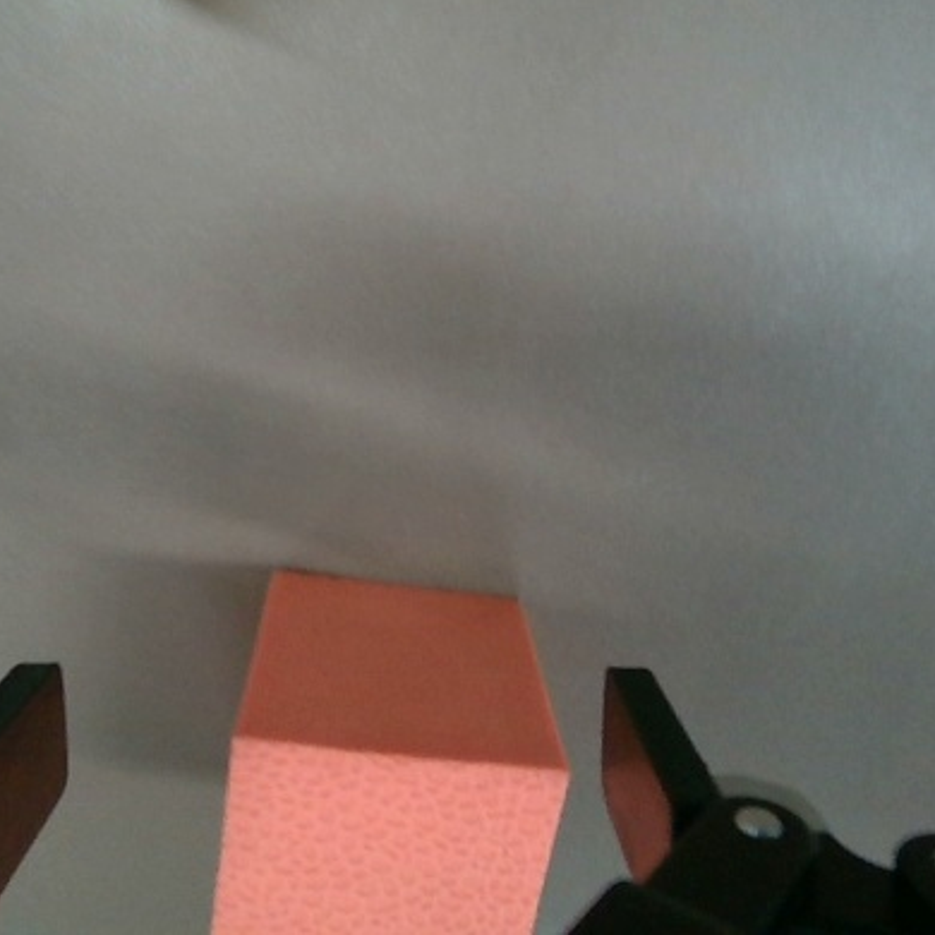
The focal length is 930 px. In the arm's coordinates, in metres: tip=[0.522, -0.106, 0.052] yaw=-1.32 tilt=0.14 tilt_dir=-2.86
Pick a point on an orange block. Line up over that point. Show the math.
Orange block: pixel (391, 742)
Going straight down, the gripper lands at: (337, 676)
Error right in the picture ≈ 0.010 m
Error up in the picture ≈ -0.007 m
Picture right, in the arm's axes = (cos(yaw), sin(yaw)) = (cos(-1.32), sin(-1.32)) = (0.248, -0.969)
Picture up, in the arm's axes = (-sin(yaw), cos(yaw)) = (0.969, 0.248)
Move = error right × picture right + error up × picture up = 0.010 × (0.248, -0.969) + (-0.007) × (0.969, 0.248) = (-0.004, -0.011) m
Target = tip + move = (0.522, -0.106) + (-0.004, -0.011) = (0.518, -0.117) m
Distance to move = √((-0.004)² + (-0.011)²) = 0.012 m
Lined up before the move (within 0.02 m)? 0.012 < 0.02, so yes
